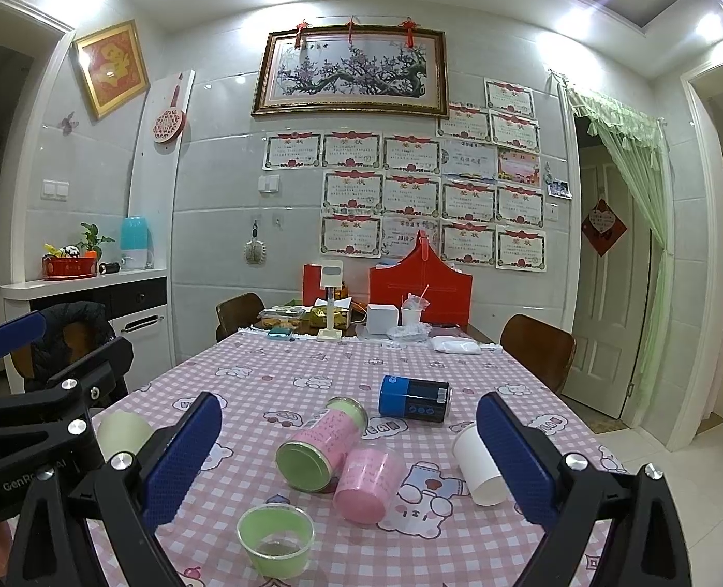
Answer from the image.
### Tell me the distance from the camera to the pink cup at (367, 485). A rough figure will do. Say it as you would aloud.
twenty-six centimetres

### depth from camera for the pink-and-green can at (321, 446)
A rough figure will do. Say it as you would aloud.
thirty-one centimetres

### What depth does the camera see point (239, 168) at? A rough figure will do. Say it as you would aloud.
one hundred forty-two centimetres

### What depth does the camera see the white paper cup at (478, 464) at? A rough figure will do. Say it as you would aloud.
thirty centimetres

### I'd like the distance from the camera to the small green cup at (277, 539). A rough figure will do. Say it as you would aloud.
twenty-two centimetres

### What's the depth of the blue can at (414, 392) in this frame? A rough figure will do. Say it as you would aloud.
forty-seven centimetres

### Point (349, 288) — depth? A rough figure will do. Say it as you would aloud.
one hundred forty-six centimetres

